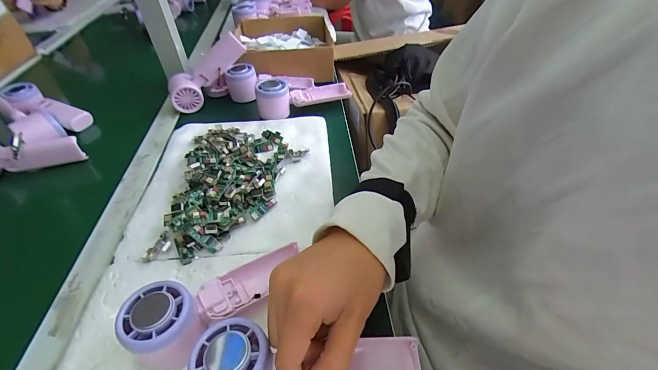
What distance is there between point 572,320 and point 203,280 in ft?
1.022

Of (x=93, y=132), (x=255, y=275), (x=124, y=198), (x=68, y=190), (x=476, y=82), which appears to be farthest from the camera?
(x=93, y=132)

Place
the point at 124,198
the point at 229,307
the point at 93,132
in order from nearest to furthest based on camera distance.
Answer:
the point at 229,307 < the point at 124,198 < the point at 93,132

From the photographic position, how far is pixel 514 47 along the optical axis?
218 millimetres

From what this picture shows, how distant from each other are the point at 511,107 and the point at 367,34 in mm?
906

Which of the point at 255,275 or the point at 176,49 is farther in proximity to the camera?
the point at 176,49

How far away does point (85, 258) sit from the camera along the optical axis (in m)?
0.377

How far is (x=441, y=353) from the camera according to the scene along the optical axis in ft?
1.177

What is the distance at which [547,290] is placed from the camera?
8.33 inches

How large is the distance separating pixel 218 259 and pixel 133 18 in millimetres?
945

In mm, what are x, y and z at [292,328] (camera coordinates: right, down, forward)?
(-24, 94, 216)

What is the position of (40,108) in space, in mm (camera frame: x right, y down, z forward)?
(-489, -130, 559)

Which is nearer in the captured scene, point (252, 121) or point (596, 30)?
point (596, 30)

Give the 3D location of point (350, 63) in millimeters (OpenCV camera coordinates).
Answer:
(48, -268, 728)

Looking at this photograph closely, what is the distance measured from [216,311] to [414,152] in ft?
0.787

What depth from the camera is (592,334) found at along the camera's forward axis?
189 millimetres

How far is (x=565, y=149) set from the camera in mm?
199

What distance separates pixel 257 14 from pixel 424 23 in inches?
20.96

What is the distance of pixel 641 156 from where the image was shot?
158 millimetres

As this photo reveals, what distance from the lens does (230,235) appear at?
1.237ft

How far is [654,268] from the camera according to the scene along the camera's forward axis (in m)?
0.157

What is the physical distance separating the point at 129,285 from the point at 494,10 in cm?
41.4

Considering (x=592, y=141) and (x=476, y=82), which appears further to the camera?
(x=476, y=82)
